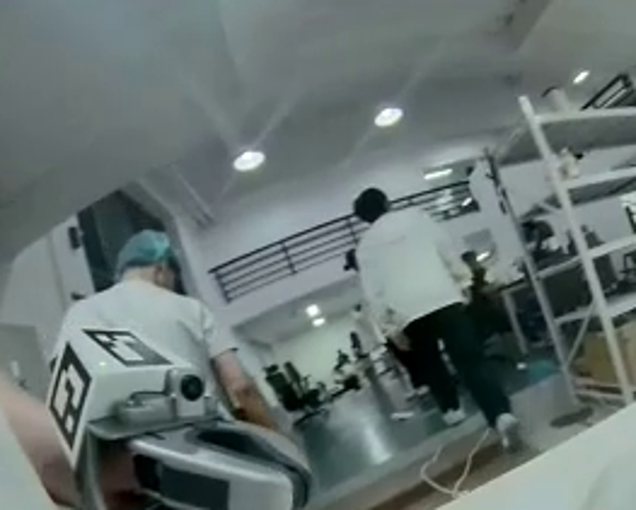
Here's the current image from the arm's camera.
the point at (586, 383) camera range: 1.89m
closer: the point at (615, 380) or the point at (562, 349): the point at (615, 380)
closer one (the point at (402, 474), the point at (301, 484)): the point at (301, 484)
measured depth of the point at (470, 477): 1.62m
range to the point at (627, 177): 1.87m
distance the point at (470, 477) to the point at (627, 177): 2.14m
